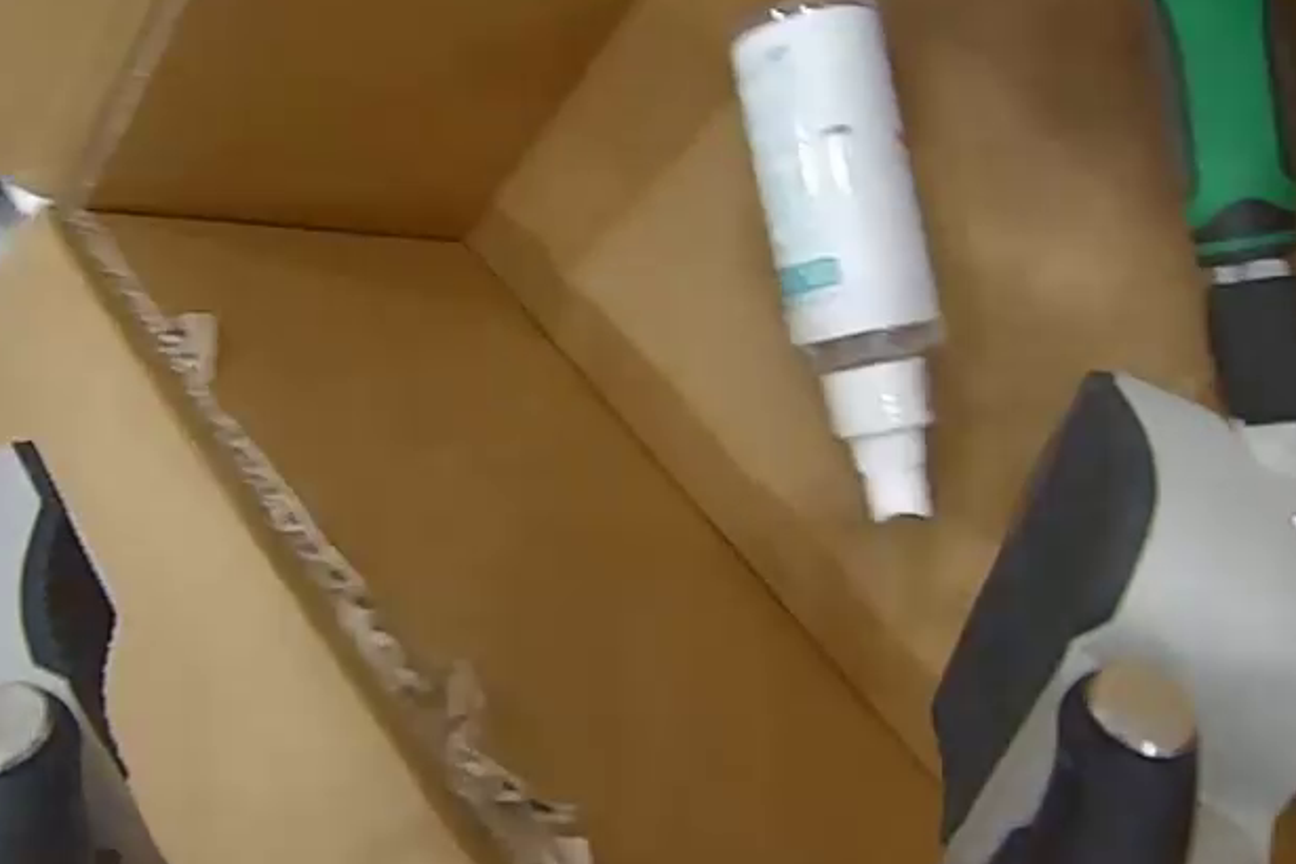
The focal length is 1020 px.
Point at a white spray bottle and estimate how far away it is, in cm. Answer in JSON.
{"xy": [843, 209], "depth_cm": 25.9}
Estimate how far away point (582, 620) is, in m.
0.245
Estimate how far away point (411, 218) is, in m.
0.328
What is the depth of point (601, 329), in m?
0.340
